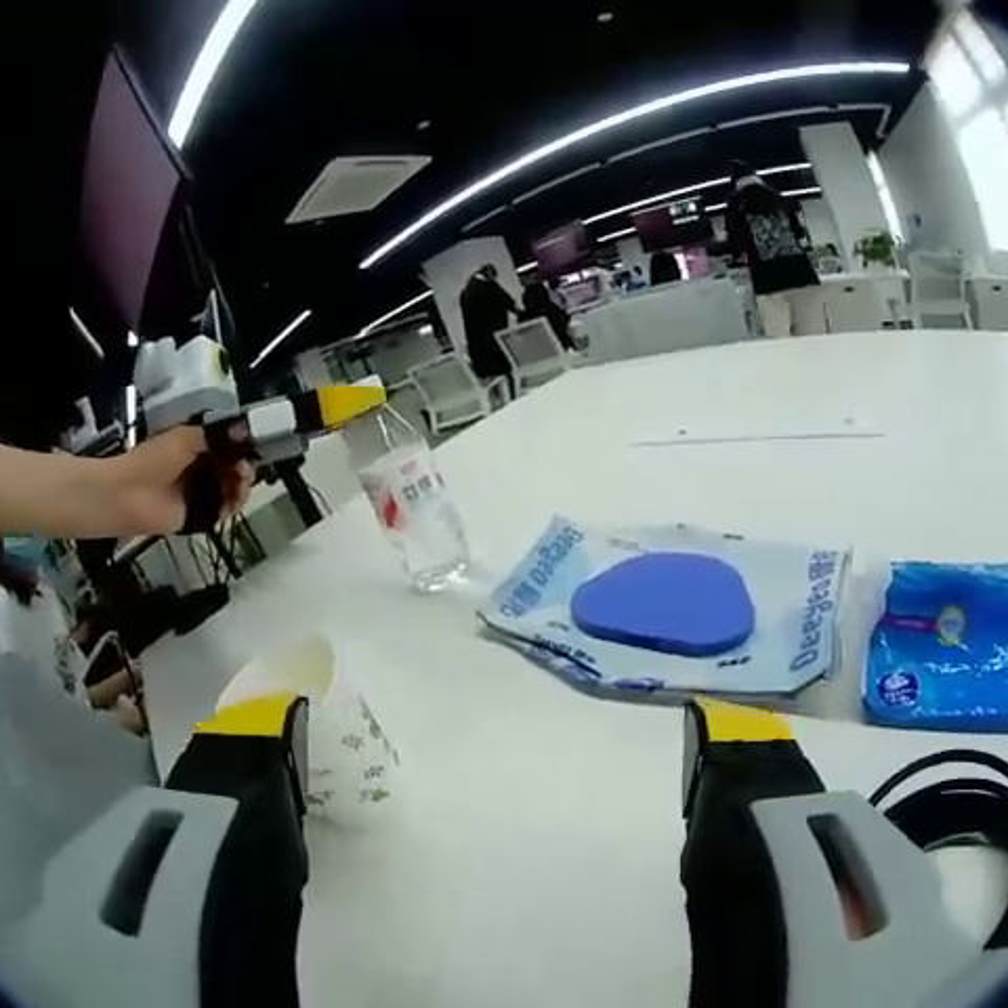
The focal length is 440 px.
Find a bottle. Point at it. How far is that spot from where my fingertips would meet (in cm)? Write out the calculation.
Where the fingertips would meet: at (527, 692), depth ≈ 12.8 cm
Bottle: at (393, 460), depth ≈ 31.7 cm
Ahead = object depth - fingertip depth = 31.7 - 12.8 = 18.9 cm
Right of the fingertips ≈ -8.2 cm
Down from the fingertips ≈ -9.2 cm
Distance = sqrt(ahead^2 + right^2 + down^2) = sqrt(18.9^2 + (-8.2)^2 + (-9.2)^2) = 22.6 cm
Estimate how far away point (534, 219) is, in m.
4.722
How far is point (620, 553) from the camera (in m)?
0.290
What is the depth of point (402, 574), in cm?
41.4
